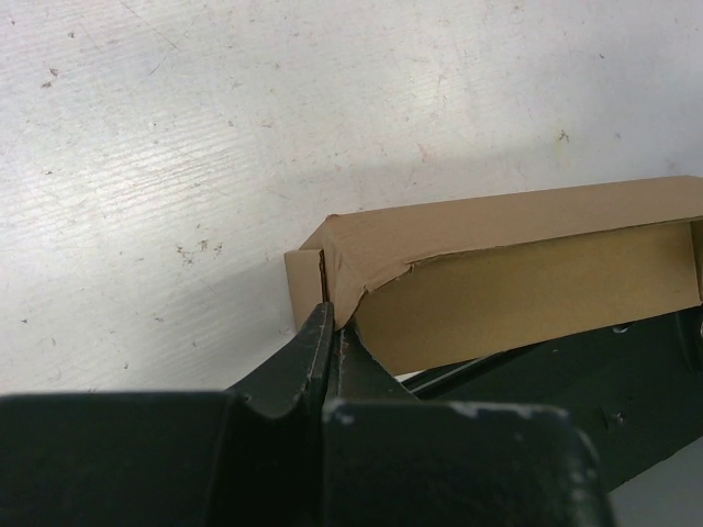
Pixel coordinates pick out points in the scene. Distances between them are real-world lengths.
The vector from the spot at pixel <370, 124> to the spot at pixel <593, 22> has a length of 17.4 centimeters.
Measured point to point, the spot at pixel <137, 187> and the spot at pixel <662, 205> are 23.2 centimeters apart.
From the camera's viewpoint, the closer of the spot at pixel <370, 124> and the spot at pixel <593, 22> is the spot at pixel <370, 124>.
The distance from the camera to the spot at pixel <80, 275> is 21.0 centimeters.
